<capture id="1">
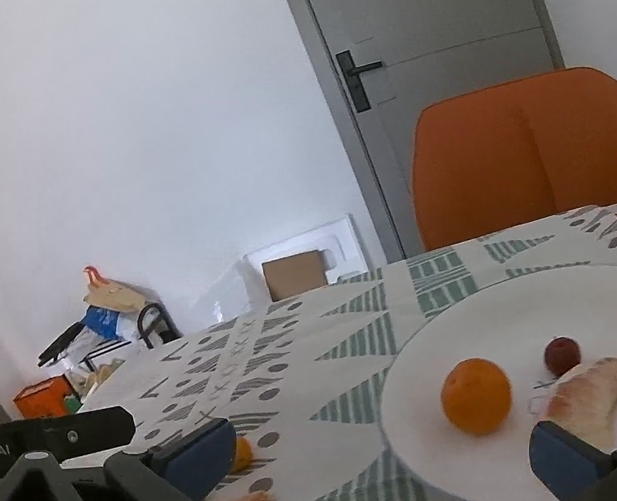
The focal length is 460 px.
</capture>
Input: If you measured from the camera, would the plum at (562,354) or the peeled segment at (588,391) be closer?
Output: The peeled segment.
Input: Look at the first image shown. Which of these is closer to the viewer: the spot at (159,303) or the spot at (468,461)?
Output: The spot at (468,461).
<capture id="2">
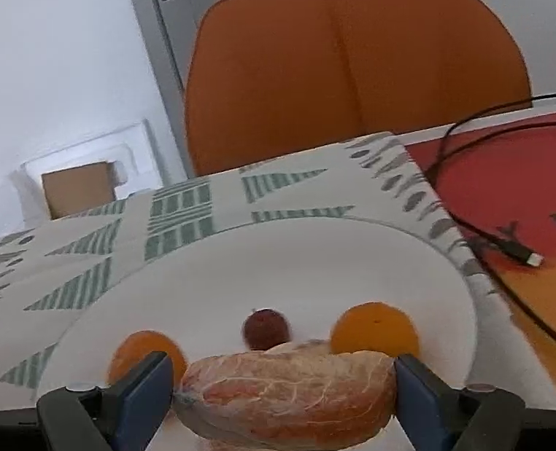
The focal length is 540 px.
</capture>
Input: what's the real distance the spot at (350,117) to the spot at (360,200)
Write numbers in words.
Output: Thirty-nine centimetres.
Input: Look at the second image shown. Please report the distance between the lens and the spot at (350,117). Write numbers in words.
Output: Seventy-six centimetres.
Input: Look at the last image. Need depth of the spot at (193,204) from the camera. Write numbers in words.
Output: Forty-eight centimetres.
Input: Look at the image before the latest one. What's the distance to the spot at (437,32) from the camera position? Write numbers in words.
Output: One hundred fifty centimetres.
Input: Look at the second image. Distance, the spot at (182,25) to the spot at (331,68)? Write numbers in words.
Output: Ninety-nine centimetres.
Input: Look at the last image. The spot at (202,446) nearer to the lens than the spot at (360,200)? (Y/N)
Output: Y.
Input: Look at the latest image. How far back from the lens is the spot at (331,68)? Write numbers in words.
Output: Seventy-five centimetres.
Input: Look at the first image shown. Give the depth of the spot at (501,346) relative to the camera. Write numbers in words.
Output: Twenty-eight centimetres.
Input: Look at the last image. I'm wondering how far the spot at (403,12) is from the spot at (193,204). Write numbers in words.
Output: Forty-six centimetres.
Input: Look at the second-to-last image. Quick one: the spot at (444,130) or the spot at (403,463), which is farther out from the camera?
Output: The spot at (444,130).
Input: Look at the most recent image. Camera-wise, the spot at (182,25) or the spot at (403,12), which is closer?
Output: The spot at (403,12).
